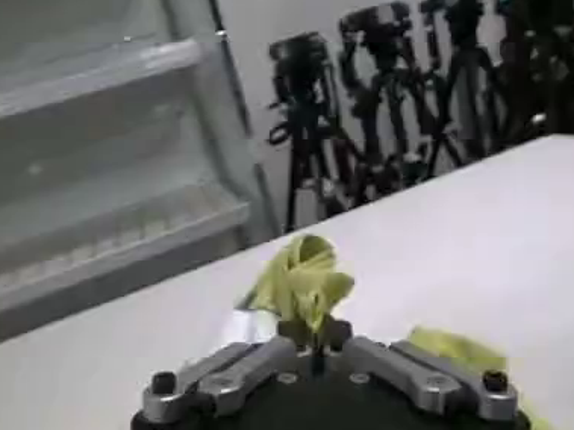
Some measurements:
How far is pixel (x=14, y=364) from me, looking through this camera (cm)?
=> 53 cm
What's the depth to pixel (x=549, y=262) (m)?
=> 0.45 m
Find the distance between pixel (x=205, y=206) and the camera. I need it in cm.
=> 120 cm
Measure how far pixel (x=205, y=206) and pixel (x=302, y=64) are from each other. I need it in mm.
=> 415 mm
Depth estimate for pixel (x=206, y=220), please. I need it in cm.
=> 108 cm
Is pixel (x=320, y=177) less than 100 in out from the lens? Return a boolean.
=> true
